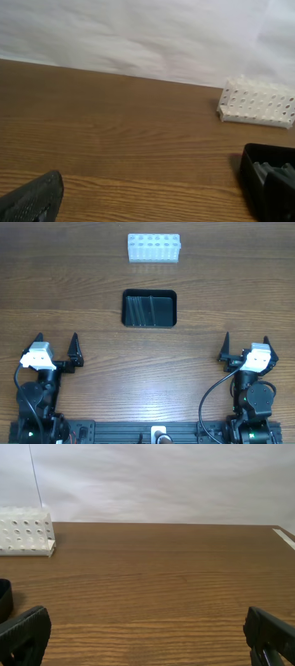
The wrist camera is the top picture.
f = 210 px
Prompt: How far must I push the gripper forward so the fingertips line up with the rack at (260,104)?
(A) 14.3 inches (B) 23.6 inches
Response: A

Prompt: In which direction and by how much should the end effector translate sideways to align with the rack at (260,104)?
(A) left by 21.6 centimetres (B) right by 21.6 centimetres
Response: B

